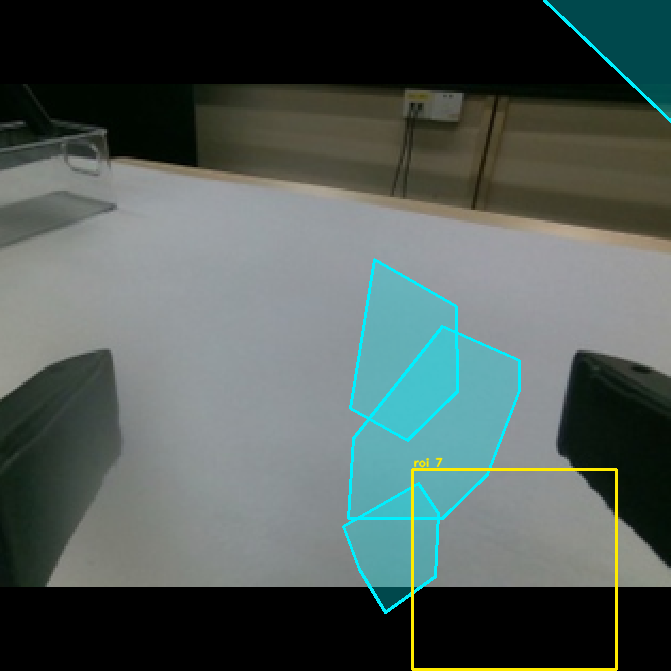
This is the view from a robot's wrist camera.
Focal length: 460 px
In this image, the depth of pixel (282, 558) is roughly 0.154 metres.
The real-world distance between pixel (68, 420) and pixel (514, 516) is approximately 0.161 metres.
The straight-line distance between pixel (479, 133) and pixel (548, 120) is 0.181 metres.
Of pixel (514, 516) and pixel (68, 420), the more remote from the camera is pixel (514, 516).
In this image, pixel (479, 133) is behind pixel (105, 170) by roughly 0.976 metres.
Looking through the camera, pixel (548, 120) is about 1.322 metres away.
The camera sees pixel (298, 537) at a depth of 0.161 metres.
